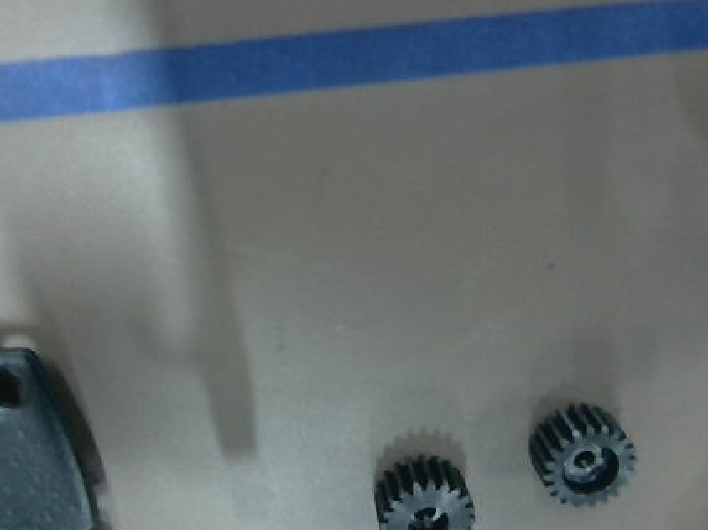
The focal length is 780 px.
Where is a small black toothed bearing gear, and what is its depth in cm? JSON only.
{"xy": [583, 453], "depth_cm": 17.2}
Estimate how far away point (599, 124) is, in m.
0.15
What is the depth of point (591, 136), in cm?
15.2
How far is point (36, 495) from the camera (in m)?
0.15
